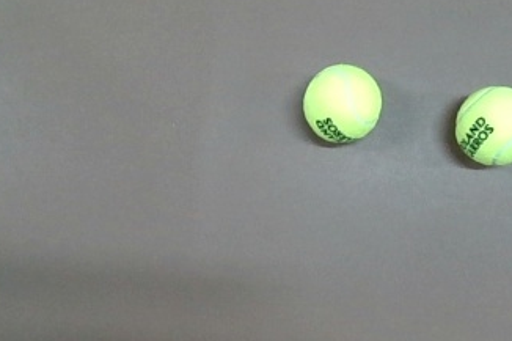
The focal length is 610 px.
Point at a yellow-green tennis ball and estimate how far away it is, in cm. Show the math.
Location: (341, 102)
Endpoints: (303, 103), (380, 103)
Size in pixels = 380 − 303 = 77 px
Real size ≈ 6.6 cm
Distance from the camera = focal length × real size / size in pixels = 610 × 6.6 / 77 = 52.3 cm
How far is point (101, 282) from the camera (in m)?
0.589
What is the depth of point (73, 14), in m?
0.565
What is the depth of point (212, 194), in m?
0.579
